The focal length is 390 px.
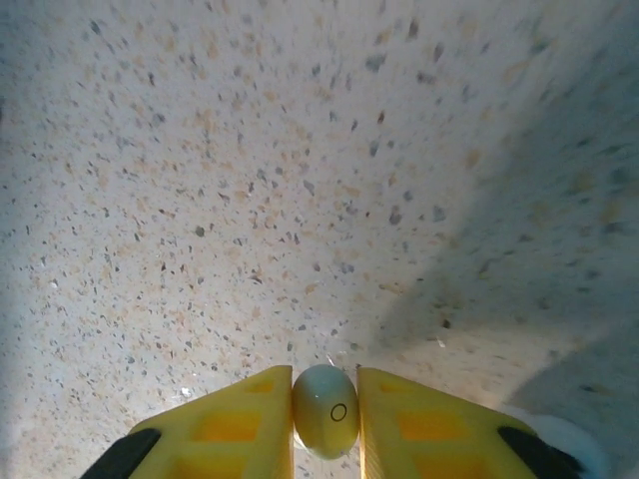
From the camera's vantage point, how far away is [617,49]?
0.217ft

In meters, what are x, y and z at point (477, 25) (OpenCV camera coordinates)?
(0.030, -0.042, 0.075)

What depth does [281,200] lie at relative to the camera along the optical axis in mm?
105

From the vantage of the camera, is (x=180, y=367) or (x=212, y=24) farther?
(x=180, y=367)

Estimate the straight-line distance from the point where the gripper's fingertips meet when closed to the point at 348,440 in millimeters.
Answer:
13

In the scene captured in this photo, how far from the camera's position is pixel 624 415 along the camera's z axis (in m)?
0.077

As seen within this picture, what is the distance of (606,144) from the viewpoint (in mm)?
70

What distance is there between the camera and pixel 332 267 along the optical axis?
0.102 meters

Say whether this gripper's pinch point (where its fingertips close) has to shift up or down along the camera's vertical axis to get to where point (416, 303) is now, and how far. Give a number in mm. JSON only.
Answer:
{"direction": "up", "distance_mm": 20}

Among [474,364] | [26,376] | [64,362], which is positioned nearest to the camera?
[474,364]

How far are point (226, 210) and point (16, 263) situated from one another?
0.444ft

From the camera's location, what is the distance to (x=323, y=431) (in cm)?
8.8

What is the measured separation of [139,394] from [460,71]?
16.0cm

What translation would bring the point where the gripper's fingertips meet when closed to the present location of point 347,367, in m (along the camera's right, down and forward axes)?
(0.006, -0.001, 0.013)

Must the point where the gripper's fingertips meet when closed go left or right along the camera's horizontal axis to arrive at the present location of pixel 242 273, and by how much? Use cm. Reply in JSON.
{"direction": "left", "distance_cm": 2.5}

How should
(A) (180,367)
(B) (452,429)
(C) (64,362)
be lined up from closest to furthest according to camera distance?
(B) (452,429) → (A) (180,367) → (C) (64,362)

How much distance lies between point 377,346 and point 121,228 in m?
0.100

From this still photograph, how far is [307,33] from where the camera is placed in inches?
3.61

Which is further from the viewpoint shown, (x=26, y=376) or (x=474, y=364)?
(x=26, y=376)

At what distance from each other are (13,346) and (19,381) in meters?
0.021

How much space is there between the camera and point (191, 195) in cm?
12.0

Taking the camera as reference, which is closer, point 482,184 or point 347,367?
point 482,184

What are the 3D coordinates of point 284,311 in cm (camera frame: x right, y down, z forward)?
(-1.1, 2.0, 11.2)

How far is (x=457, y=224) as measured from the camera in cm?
8.5

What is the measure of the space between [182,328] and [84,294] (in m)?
0.056

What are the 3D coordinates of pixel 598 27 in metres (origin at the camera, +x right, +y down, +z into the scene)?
(0.048, -0.037, 0.067)

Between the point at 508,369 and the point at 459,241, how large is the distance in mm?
30
